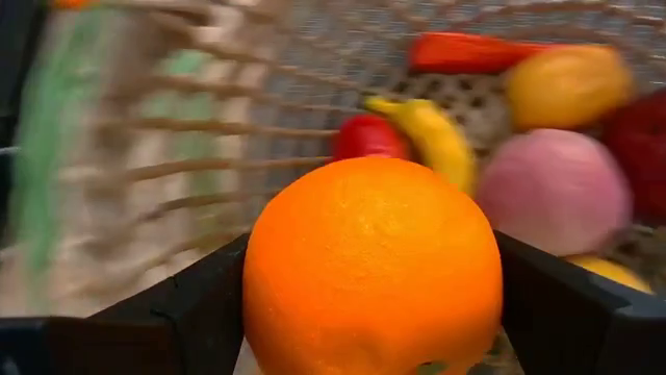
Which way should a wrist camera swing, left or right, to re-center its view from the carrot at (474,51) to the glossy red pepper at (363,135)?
left
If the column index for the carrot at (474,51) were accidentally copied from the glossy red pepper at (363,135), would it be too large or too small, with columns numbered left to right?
too small
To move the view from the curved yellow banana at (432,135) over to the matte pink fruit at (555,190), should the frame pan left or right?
right
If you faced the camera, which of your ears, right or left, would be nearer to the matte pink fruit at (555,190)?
left
